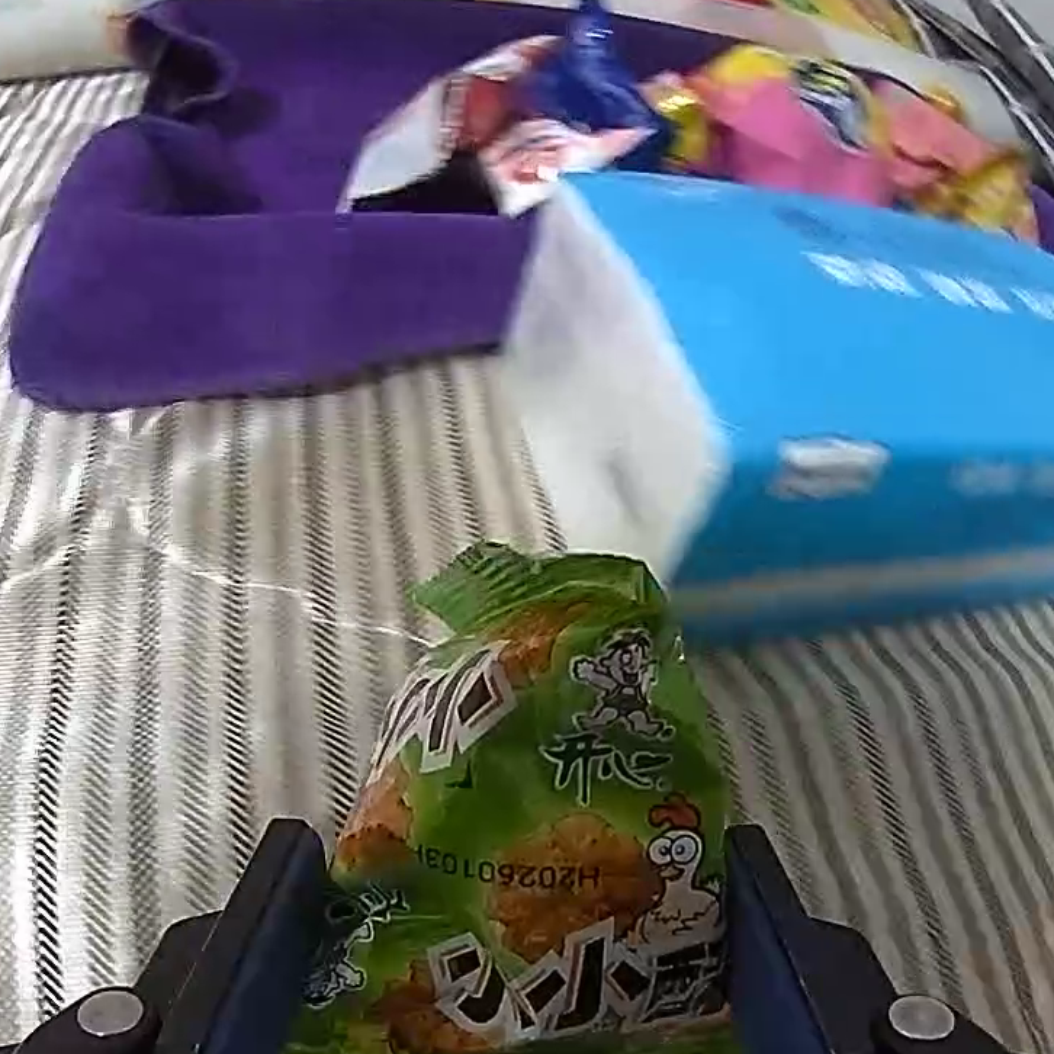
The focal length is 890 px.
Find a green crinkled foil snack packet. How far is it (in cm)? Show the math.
Pixel: (526, 868)
Endpoints: (337, 843), (725, 818)
Size in pixels = √((725 − 337)² + (843 − 818)²) = 389 px
Real size ≈ 4.7 cm
Distance from the camera = focal length × real size / size in pixels = 890 × 4.7 / 389 = 10.8 cm
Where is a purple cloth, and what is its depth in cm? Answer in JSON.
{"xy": [195, 259], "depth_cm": 16.5}
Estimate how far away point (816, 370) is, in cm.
13.1
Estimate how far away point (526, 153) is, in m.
0.194
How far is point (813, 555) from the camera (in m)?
0.145
